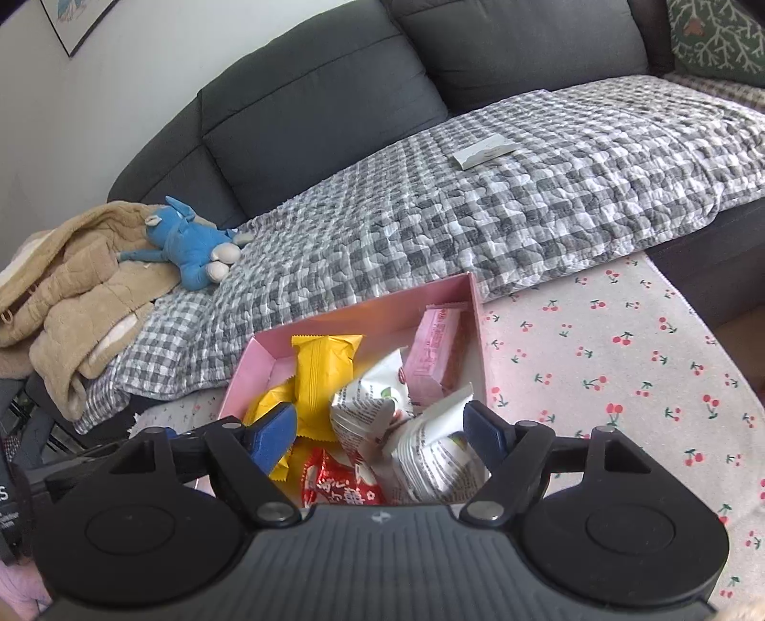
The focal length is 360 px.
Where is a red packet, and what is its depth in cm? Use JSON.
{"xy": [330, 481], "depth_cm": 23.1}
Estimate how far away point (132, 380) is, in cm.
52.0
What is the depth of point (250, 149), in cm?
75.9
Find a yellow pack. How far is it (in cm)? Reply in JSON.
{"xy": [325, 358], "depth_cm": 30.5}
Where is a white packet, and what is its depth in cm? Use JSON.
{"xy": [373, 404], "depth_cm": 22.8}
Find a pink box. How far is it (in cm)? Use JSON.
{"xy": [388, 320], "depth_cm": 34.6}
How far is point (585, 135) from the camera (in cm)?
32.9
